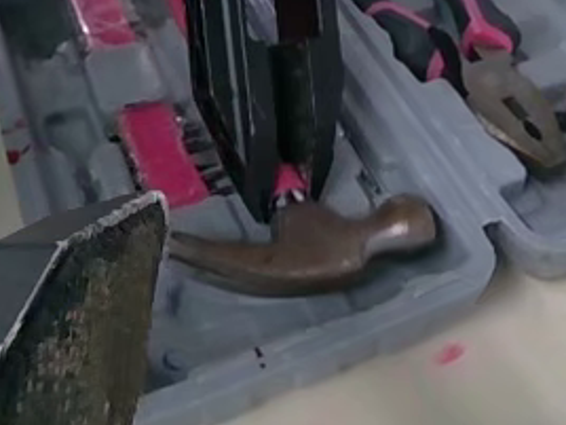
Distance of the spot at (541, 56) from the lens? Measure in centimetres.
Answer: That's 29.5 centimetres.
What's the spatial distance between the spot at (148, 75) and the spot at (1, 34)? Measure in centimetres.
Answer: Looks like 6.2 centimetres.
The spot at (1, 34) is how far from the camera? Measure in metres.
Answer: Depth: 0.306 metres.
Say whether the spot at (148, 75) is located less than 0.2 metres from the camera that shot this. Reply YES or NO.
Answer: NO
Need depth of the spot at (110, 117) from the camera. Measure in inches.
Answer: Depth: 10.9 inches.
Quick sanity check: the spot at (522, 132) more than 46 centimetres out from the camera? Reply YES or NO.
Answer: NO
